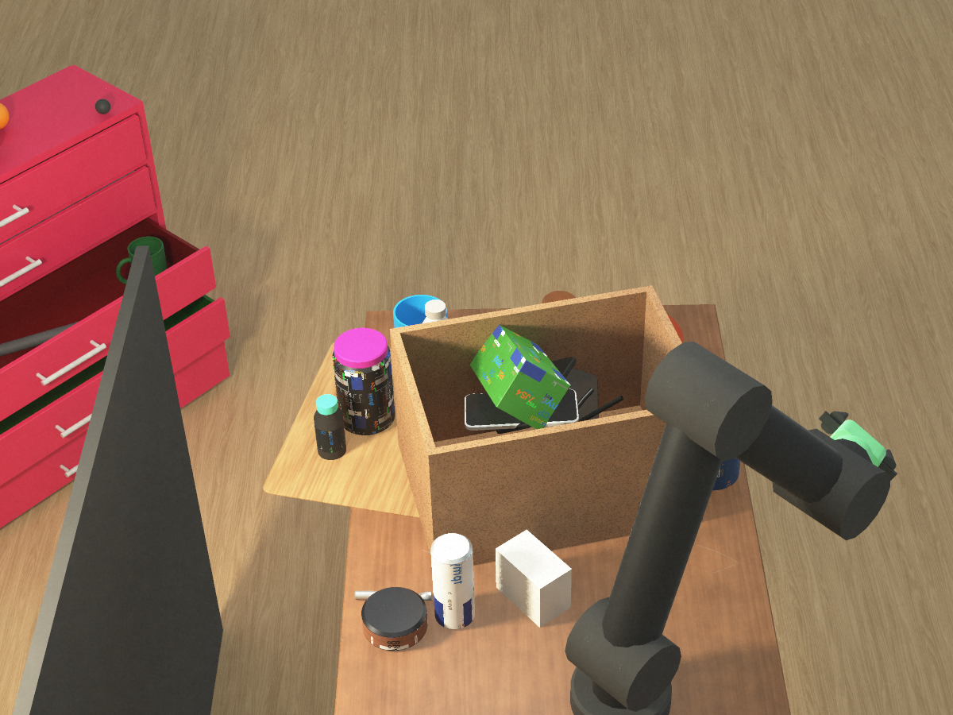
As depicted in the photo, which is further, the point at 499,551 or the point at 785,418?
the point at 499,551

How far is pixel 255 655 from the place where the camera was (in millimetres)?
3099

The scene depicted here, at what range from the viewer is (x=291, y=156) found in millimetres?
4419

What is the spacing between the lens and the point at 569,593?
82.94 inches

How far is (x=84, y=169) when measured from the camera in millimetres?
3331

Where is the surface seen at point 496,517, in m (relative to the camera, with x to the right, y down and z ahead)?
(0.027, 0.212, 2.137)

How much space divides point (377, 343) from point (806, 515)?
136.2 centimetres

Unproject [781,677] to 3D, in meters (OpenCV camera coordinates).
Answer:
(0.386, 0.404, 2.033)

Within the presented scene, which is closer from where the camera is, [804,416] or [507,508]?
[507,508]

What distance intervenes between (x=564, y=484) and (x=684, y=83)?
2751 mm

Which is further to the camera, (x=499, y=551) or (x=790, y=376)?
(x=790, y=376)

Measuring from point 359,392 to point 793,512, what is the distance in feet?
4.42

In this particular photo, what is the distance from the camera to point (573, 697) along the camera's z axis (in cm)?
197.7

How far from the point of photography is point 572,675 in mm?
2004

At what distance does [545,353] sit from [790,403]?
1.44m

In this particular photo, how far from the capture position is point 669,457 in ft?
5.88

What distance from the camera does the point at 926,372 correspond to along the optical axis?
3.67 meters
